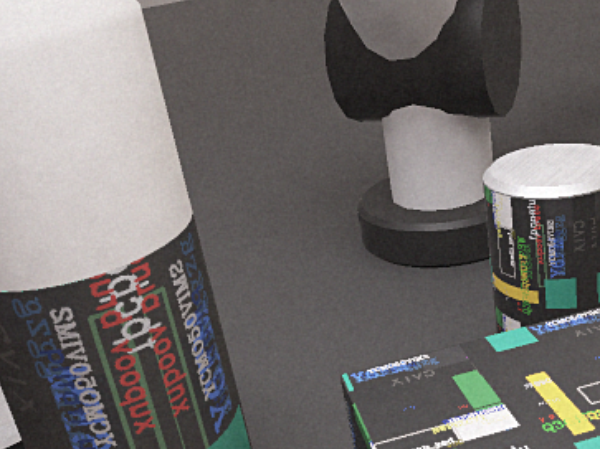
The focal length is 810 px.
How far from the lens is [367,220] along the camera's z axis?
0.601m

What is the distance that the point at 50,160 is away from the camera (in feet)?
0.837

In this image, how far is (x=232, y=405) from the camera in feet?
1.074

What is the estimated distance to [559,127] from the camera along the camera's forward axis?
0.824 m

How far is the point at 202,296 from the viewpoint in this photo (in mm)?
307

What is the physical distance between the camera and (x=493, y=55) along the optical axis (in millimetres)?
534

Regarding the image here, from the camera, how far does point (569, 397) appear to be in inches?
12.04
